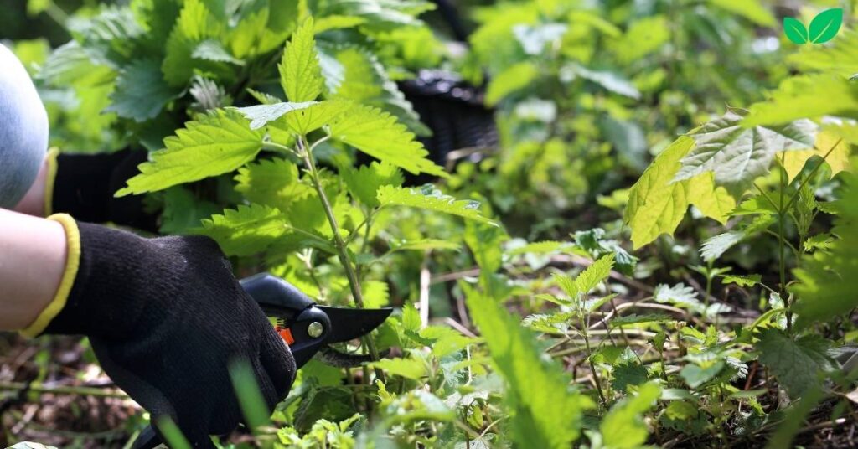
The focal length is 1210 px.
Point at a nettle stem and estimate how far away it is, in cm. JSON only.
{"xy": [337, 244], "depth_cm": 78.7}
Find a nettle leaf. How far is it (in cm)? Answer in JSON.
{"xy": [198, 152], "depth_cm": 74.9}
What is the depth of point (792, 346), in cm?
67.0
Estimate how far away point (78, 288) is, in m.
0.70
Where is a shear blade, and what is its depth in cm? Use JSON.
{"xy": [353, 322], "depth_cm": 77.0}
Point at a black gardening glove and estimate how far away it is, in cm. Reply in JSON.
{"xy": [100, 188], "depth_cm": 103.3}
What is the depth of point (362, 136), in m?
0.77
